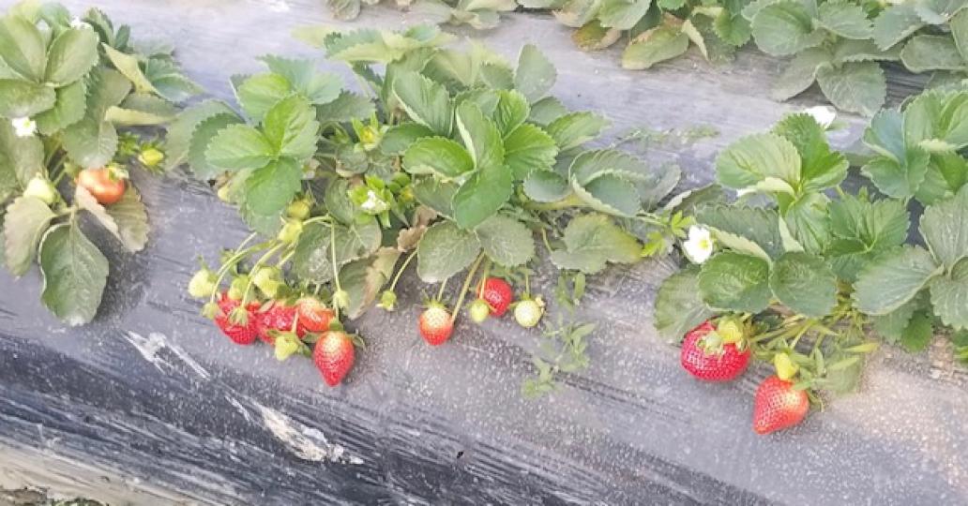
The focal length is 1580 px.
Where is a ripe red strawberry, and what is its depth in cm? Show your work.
Position in the image: (712, 358)
Opposite edges: (683, 344), (744, 370)
Apparent size = √((744 − 683)² + (370 − 344)²) = 66 px
Physical size ≈ 3.7 cm
Distance = focal length × physical size ÷ apparent size = 1580 × 3.7 ÷ 66 = 88.6 cm
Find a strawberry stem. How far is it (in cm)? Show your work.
Position in the image: (465, 288)
Opposite edges: (450, 323), (482, 253)
Apparent size = √((482 − 450)² + (323 − 253)²) = 77 px
Physical size ≈ 4.6 cm
Distance = focal length × physical size ÷ apparent size = 1580 × 4.6 ÷ 77 = 94.4 cm
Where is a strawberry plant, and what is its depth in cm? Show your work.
Position in the image: (414, 181)
Opposite edges: (170, 161), (692, 200)
Apparent size = √((692 − 170)² + (200 − 161)²) = 523 px
Physical size ≈ 30.9 cm
Distance = focal length × physical size ÷ apparent size = 1580 × 30.9 ÷ 523 = 93.3 cm
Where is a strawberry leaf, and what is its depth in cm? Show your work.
Position in the image: (71, 274)
Opposite edges: (64, 224), (80, 324)
Apparent size = √((80 − 64)² + (324 − 224)²) = 101 px
Physical size ≈ 6.6 cm
Distance = focal length × physical size ÷ apparent size = 1580 × 6.6 ÷ 101 = 103.2 cm
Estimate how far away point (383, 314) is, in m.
0.958
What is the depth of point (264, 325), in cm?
96.4
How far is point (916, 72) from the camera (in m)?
0.984
